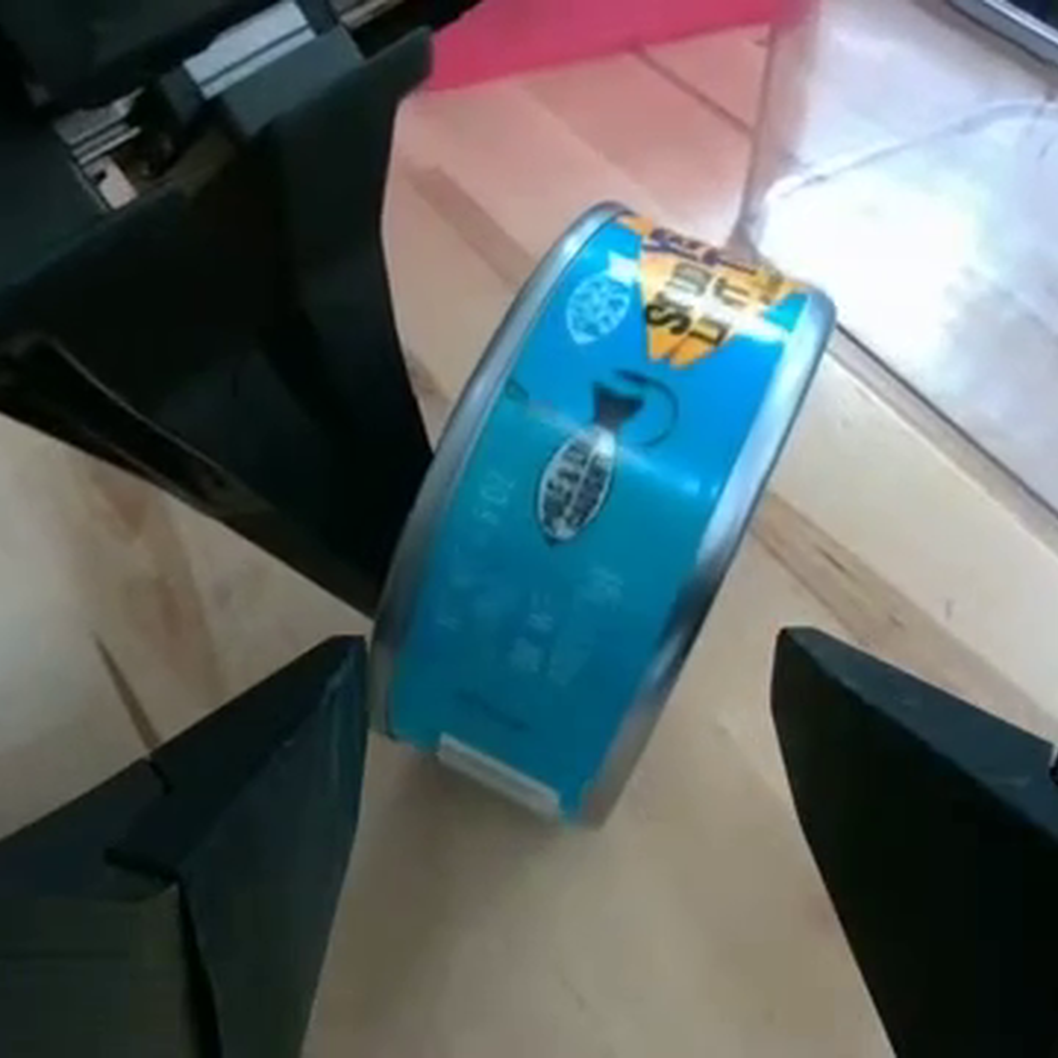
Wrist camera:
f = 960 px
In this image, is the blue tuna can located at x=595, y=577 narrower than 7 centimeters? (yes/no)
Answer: yes
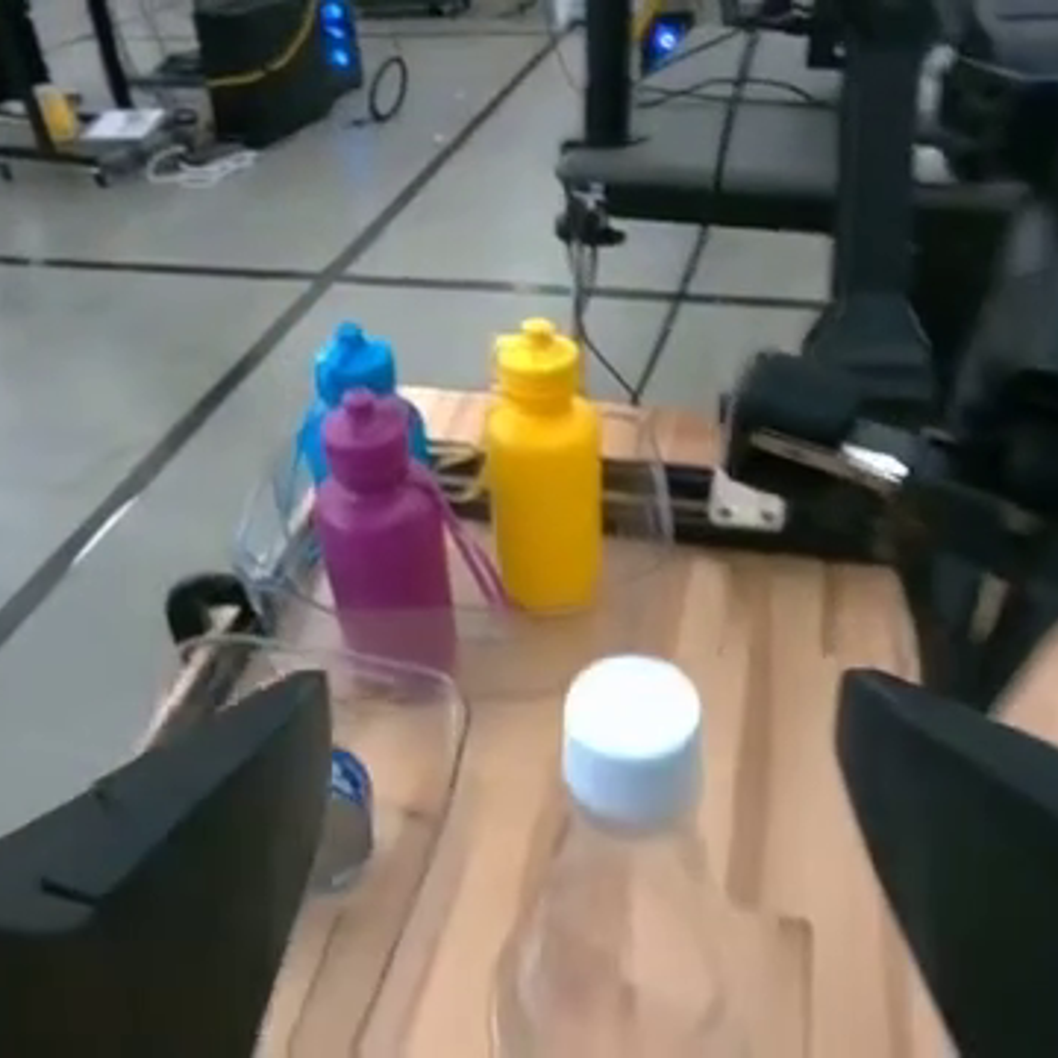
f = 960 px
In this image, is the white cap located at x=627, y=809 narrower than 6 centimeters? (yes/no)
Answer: yes
